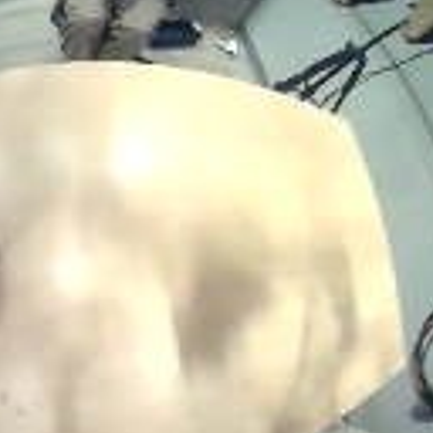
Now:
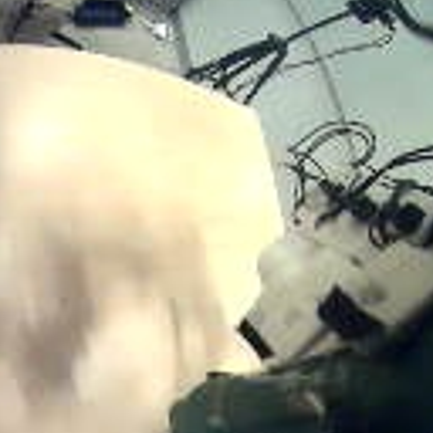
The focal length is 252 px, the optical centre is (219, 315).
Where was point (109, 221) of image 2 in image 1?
[243, 227]
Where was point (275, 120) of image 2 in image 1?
[366, 127]
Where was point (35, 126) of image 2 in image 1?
[166, 139]
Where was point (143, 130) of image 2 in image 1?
[261, 142]
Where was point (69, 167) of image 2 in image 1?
[203, 177]
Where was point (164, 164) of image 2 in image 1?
[283, 173]
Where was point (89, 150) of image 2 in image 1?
[218, 161]
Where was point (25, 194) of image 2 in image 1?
[166, 200]
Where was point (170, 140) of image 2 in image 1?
[286, 150]
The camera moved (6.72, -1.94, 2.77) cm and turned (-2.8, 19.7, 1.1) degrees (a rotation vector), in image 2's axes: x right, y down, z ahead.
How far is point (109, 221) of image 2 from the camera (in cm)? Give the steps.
Same point in image 1: (243, 227)
Lens distortion: too large to triangulate
Estimated depth ≈ 35.7 cm
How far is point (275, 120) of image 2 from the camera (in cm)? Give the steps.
Same point in image 1: (366, 127)
Lens distortion: too large to triangulate
Estimated depth ≈ 103.9 cm
